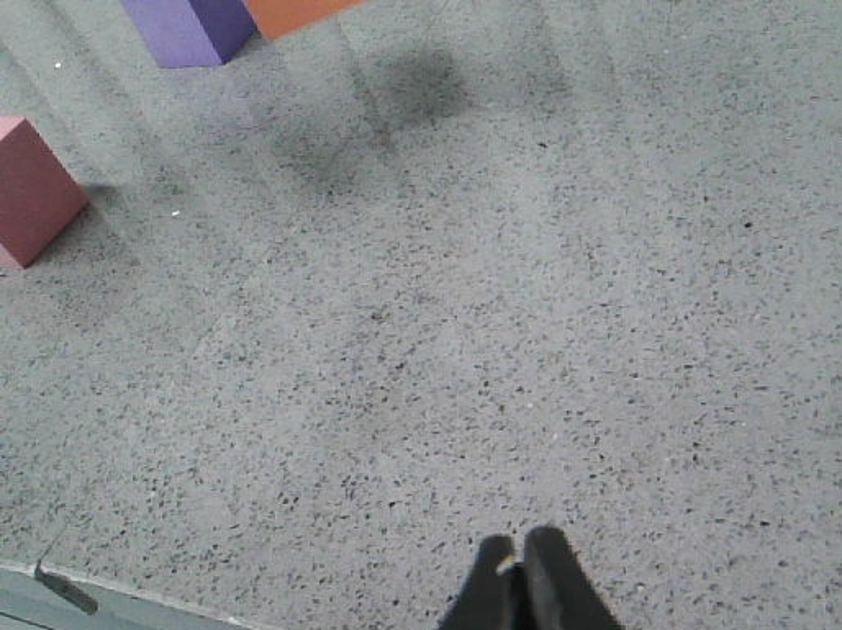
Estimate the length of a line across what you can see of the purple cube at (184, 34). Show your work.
Real size ≈ 7.8 cm
Endpoints: (140, 34), (251, 34)
Size in pixels = 251 − 140 = 111 px
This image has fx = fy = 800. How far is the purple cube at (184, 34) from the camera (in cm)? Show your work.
Distance from the camera = focal length × real size ÷ size in pixels = 800 × 7.8 ÷ 111 = 56.2 cm
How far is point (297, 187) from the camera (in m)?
0.45
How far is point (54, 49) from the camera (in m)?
0.66
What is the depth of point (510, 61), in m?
0.49
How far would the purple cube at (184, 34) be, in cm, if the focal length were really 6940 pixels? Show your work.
Distance from the camera = focal length × real size ÷ size in pixels = 6940 × 7.8 ÷ 111 = 487.7 cm
